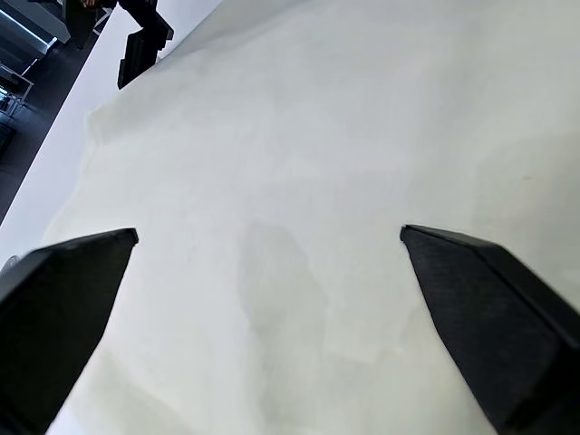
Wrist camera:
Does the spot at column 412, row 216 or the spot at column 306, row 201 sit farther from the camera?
The spot at column 306, row 201

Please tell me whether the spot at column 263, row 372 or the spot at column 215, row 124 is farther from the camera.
The spot at column 215, row 124

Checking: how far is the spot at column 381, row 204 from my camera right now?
About 12.6 cm

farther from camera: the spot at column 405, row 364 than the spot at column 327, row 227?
No

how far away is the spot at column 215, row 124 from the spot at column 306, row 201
About 11.5 cm

